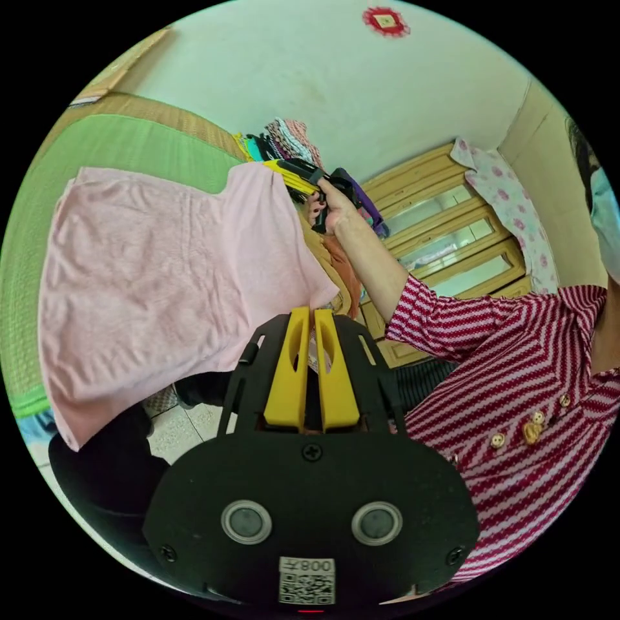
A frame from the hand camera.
> What is the depth value of the spot at (360, 155) in meters? Return JSON.
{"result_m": 1.13}
> Which object lies further away from the lens, the spot at (436, 238) or the spot at (361, 312)? Return JSON.
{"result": "spot at (361, 312)"}
> Camera distance of the spot at (467, 292) in meters? Return JSON.
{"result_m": 1.27}
> What's the distance to the spot at (375, 213) from the camera position in meters? Return JSON.
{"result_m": 1.26}
> Estimate depth: the spot at (442, 196). Answer in meters. Return JSON.
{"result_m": 1.24}
> Tell me if the spot at (433, 271) is nearer to the camera than 0.77 m. Return JSON.
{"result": false}
